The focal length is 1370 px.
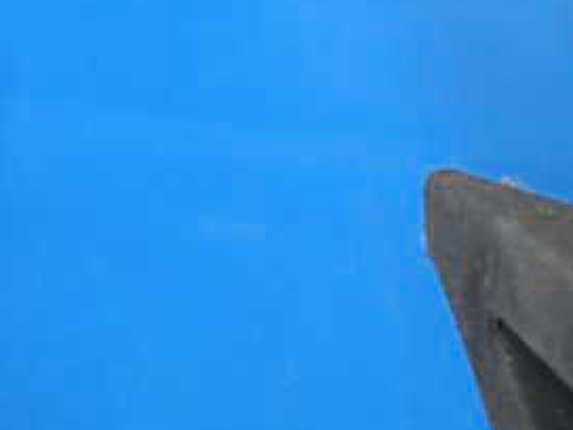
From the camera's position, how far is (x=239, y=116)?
59.8 cm

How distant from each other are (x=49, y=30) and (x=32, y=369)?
20.5 centimetres

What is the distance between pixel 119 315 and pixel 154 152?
96 millimetres

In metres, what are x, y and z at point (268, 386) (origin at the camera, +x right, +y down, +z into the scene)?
(-0.006, 0.060, 0.485)

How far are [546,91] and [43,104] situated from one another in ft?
0.781

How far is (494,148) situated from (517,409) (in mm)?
479

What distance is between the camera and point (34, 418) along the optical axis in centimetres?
45.6

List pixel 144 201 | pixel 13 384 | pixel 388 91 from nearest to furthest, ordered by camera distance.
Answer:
pixel 13 384 < pixel 144 201 < pixel 388 91

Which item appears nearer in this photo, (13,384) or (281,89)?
(13,384)

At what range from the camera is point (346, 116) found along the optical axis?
61.1 cm

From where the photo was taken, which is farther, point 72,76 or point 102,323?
point 72,76

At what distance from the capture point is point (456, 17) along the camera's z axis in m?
0.689

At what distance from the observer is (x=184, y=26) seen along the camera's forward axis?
0.643 m

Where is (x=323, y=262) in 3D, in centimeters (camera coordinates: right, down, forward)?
(1.4, 1.8, 53.8)

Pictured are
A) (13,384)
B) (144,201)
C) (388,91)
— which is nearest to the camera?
(13,384)

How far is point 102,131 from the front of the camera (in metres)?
0.574

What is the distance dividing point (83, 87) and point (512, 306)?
474 millimetres

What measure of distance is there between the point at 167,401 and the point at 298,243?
10.0 cm

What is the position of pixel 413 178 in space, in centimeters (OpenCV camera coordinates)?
(5.4, -1.6, 58.7)

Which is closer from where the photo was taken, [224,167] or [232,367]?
[232,367]

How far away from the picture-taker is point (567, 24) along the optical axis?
70.1 centimetres

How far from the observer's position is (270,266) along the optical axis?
20.90 inches

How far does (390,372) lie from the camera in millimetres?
500
